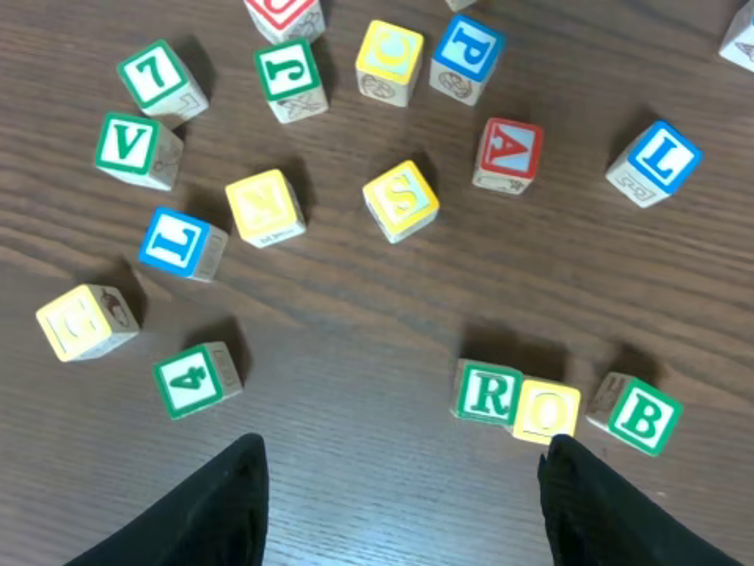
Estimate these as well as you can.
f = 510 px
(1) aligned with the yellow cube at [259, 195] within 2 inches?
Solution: No
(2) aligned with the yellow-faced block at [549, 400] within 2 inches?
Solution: No
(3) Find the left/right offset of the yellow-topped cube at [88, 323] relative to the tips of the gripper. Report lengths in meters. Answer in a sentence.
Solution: Laterally, the yellow-topped cube at [88, 323] lies away from the gripper tips by 0.158 meters left.
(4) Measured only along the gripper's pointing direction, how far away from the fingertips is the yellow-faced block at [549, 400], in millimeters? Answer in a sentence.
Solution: The approach-axis offset between the TCP and the yellow-faced block at [549, 400] is 132 millimeters.
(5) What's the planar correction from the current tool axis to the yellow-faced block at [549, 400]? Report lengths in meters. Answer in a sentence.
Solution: The in-plane displacement from the gripper axis to the yellow-faced block at [549, 400] amounts to 0.074 meters right and 0.092 meters down.
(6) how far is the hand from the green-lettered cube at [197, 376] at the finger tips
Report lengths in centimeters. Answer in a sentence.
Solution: The distance separating the green-lettered cube at [197, 376] from the fingertips is 19.0 centimeters.
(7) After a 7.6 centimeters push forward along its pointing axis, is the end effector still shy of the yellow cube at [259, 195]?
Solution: Yes
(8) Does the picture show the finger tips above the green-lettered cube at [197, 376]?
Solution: No.
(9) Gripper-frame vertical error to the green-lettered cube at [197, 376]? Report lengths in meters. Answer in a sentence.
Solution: The up/down move of the end effector in its own frame that lines it up with the green-lettered cube at [197, 376] is 0.082 meters down.
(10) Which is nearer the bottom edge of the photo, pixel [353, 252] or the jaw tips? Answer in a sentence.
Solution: The jaw tips are closer to the bottom edge than pixel [353, 252].
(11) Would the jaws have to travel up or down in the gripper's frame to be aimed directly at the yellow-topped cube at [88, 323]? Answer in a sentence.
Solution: To aim directly at the yellow-topped cube at [88, 323], the end effector must shift, in its own frame, down.
